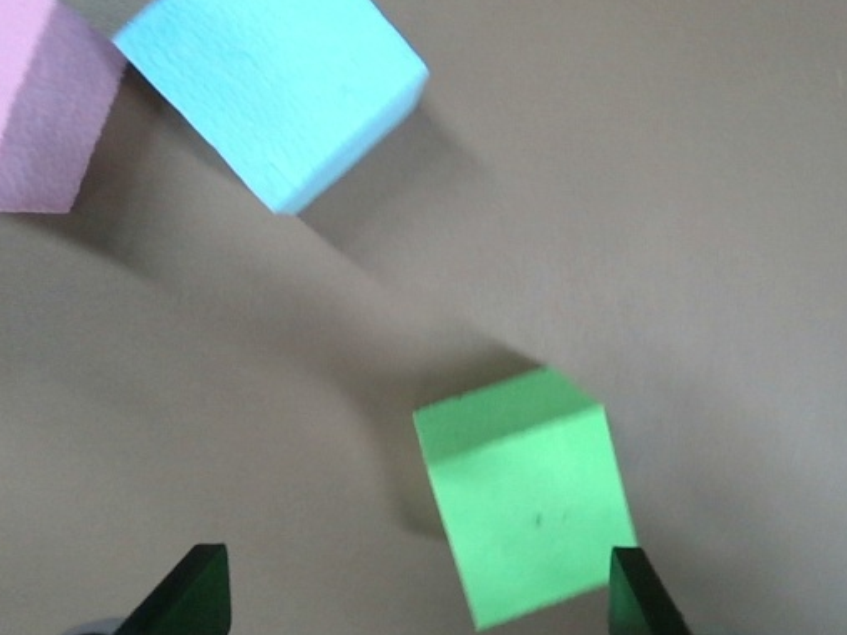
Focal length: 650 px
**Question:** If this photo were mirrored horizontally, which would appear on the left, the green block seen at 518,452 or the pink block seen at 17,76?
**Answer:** the green block

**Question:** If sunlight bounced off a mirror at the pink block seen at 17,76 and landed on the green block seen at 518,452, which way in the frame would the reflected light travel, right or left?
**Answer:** right

